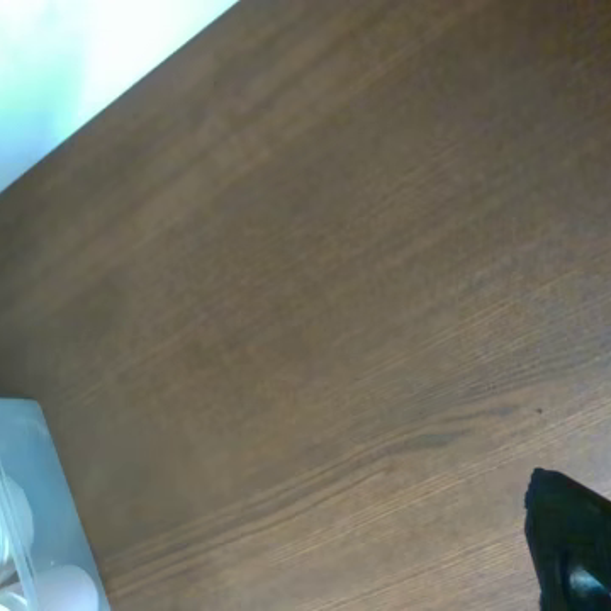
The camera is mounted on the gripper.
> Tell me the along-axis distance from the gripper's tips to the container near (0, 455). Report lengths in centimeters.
27.8 cm.
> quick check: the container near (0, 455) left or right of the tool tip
Left.
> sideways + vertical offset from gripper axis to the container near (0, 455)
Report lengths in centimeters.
Left: 19.2 cm and down: 22.4 cm.
